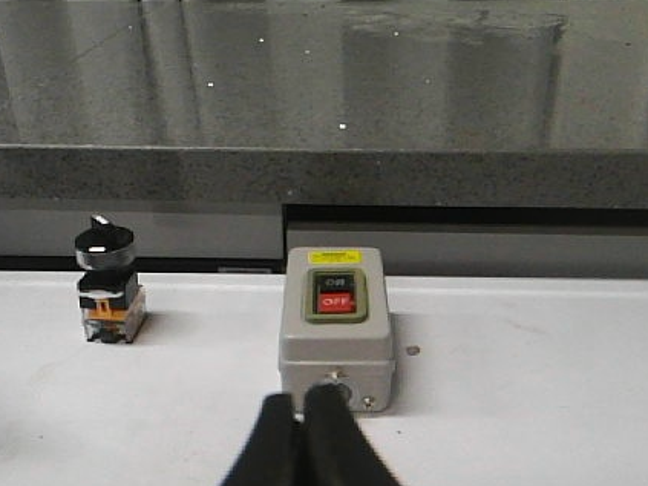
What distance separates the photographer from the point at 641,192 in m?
0.493

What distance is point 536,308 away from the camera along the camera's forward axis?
0.499 meters

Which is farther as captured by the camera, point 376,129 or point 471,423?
point 376,129

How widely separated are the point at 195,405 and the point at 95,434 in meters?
0.053

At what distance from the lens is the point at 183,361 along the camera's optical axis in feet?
1.457

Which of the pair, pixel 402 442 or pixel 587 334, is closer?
pixel 402 442

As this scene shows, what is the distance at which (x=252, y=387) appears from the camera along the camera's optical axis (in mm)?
422

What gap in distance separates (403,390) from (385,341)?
0.054 meters

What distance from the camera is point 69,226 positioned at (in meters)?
0.534

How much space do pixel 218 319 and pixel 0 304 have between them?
15.0cm

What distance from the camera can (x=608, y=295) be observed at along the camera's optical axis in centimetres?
51.6

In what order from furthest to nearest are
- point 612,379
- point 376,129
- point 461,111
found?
point 461,111 > point 376,129 > point 612,379

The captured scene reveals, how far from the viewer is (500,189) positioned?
496 millimetres

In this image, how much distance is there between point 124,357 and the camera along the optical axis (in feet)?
1.465

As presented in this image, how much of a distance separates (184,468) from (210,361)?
0.089 m

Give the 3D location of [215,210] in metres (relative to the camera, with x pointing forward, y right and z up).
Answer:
(0.523, -0.076, 0.022)

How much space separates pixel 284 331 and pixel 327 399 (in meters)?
0.279

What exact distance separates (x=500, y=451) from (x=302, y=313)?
0.119 metres

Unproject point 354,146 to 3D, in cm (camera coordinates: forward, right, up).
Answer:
(49.9, 2.0, 6.4)

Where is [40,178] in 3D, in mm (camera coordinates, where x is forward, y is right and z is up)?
(503, -191, 43)

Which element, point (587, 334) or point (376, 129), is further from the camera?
point (376, 129)

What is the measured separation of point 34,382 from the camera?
1.392 ft

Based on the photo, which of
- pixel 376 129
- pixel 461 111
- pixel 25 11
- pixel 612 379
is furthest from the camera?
pixel 25 11
